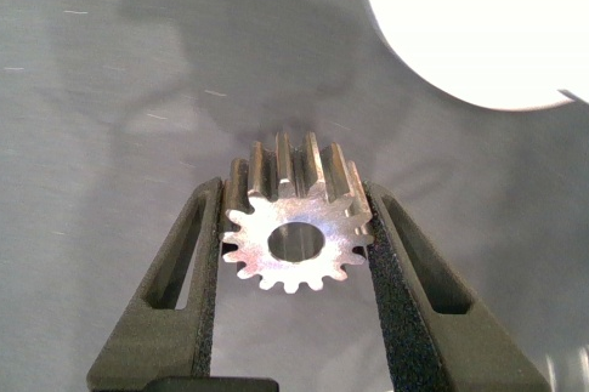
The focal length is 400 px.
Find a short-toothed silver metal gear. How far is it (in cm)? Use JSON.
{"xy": [296, 209], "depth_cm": 10.1}
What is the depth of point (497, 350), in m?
0.07
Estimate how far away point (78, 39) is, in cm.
13.4
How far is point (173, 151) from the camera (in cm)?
15.9
